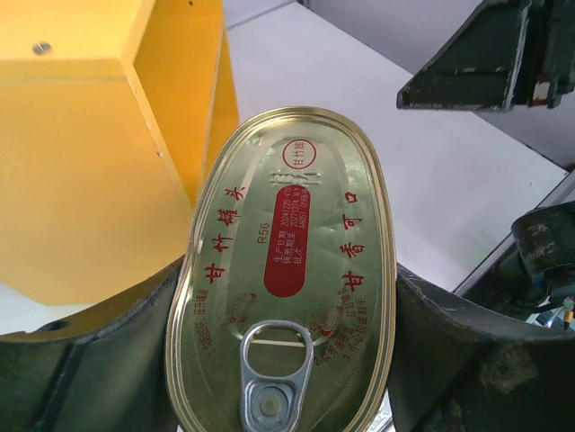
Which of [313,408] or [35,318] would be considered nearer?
[313,408]

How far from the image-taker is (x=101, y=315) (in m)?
0.082

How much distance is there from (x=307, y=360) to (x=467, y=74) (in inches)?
8.08

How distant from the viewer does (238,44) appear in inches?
30.21

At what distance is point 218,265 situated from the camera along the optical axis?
0.121 m

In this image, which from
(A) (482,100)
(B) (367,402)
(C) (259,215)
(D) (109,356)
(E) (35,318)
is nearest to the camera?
(D) (109,356)

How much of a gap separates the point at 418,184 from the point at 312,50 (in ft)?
1.298

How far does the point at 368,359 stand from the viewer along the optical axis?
0.103 m

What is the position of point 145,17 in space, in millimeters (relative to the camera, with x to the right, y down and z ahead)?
(-81, -111, 194)

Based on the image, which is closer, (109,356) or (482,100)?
(109,356)

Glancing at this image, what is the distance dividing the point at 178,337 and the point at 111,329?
0.033 metres

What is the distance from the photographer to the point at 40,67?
16.5 centimetres

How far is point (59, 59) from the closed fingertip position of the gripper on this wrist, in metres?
0.141

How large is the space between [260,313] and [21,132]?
0.187m

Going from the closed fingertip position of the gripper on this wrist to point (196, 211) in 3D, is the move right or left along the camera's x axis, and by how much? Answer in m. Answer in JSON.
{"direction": "left", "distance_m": 0.033}

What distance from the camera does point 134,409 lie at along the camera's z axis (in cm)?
8.3

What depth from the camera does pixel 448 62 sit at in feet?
0.736

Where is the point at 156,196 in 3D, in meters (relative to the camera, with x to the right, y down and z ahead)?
(-0.098, -0.015, 0.257)

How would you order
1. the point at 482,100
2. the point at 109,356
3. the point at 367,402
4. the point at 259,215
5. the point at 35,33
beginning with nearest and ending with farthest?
the point at 109,356, the point at 367,402, the point at 259,215, the point at 35,33, the point at 482,100

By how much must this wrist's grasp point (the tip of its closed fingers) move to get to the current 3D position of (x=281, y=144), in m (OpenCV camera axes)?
(-0.002, -0.051, 0.006)

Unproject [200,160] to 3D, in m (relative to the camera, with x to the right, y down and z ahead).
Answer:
(-0.086, -0.054, 0.337)

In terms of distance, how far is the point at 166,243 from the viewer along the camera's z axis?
0.318 metres

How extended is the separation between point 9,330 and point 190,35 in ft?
1.434

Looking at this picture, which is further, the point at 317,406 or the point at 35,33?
the point at 35,33

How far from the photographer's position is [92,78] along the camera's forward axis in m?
0.172

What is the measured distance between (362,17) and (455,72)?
67.6 cm

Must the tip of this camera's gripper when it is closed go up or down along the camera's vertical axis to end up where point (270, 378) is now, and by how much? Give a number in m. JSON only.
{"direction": "down", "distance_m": 0.026}
